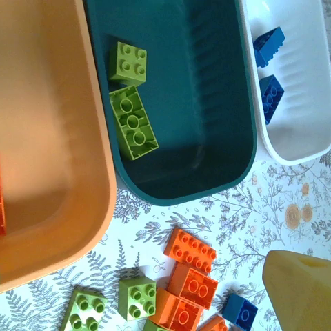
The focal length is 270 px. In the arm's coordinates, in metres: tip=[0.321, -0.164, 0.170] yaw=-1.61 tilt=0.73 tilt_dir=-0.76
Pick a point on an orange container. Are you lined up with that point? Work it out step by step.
Orange container: at (90, 139)
Spot straight below the gripper: (39, 220)
Error right in the image ~ 0.028 m
Error up in the image ~ 0.063 m
Image right, in the arm's axes = (cos(yaw), sin(yaw)) = (cos(-1.61), sin(-1.61)) = (-0.039, -0.999)
Image up, in the arm's axes = (-sin(yaw), cos(yaw)) = (0.999, -0.039)
Move = error right * image right + error up * image up = 0.028 * (-0.039, -0.999) + 0.063 * (0.999, -0.039) = (0.062, -0.030) m
Target = tip + move = (0.321, -0.164) + (0.062, -0.030) = (0.383, -0.194) m
Distance to move = sqrt(0.062**2 + (-0.030)**2) = 0.069 m
Lined up (within 0.02 m)? 0.069 >= 0.02, so no
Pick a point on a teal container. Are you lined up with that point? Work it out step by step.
Teal container: at (207, 103)
Spot straight below the gripper: (39, 220)
Error right in the image ~ 0.182 m
Error up in the image ~ 0.120 m
Image right, in the arm's axes = (cos(yaw), sin(yaw)) = (cos(-1.61), sin(-1.61)) = (-0.039, -0.999)
Image up, in the arm's axes = (-sin(yaw), cos(yaw)) = (0.999, -0.039)
Move = error right * image right + error up * image up = 0.182 * (-0.039, -0.999) + 0.120 * (0.999, -0.039) = (0.113, -0.186) m
Target = tip + move = (0.321, -0.164) + (0.113, -0.186) = (0.434, -0.350) m
Distance to move = sqrt(0.113**2 + (-0.186)**2) = 0.218 m
Lined up (within 0.02 m)? 0.218 >= 0.02, so no
